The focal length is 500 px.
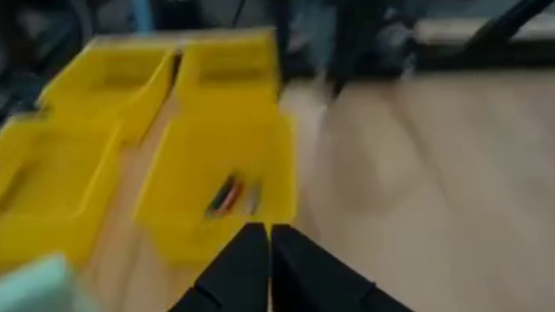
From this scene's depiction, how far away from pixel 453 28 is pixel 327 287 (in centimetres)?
76.1

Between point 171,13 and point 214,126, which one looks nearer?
point 214,126

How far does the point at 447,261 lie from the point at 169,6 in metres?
2.871

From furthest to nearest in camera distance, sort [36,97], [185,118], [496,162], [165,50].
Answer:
[165,50] > [36,97] > [496,162] > [185,118]

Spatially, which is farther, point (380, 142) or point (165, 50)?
point (165, 50)

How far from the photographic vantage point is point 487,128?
0.546 m

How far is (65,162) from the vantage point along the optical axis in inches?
18.64

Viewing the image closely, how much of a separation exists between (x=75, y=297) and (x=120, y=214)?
4.77 inches

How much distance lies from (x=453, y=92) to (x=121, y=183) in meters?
0.399

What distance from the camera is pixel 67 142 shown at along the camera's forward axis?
1.529 ft

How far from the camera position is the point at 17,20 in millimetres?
2384

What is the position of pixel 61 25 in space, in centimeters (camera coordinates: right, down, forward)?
(-125.7, -75.6, 281.2)

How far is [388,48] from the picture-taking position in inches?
25.50

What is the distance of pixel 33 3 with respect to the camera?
2.331 m

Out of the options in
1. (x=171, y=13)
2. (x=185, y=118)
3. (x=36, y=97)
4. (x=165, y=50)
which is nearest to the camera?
(x=185, y=118)

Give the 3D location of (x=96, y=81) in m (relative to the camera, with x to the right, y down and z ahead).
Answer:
(-0.227, -0.093, 0.612)

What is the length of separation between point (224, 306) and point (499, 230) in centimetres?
39.2

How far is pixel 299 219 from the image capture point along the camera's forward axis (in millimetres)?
424

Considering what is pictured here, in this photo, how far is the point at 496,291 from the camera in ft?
1.183

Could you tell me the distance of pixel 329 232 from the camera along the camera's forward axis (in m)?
0.411

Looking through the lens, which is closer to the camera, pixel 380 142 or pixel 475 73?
pixel 380 142

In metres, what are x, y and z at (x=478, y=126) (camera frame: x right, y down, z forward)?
(0.209, -0.031, 0.550)
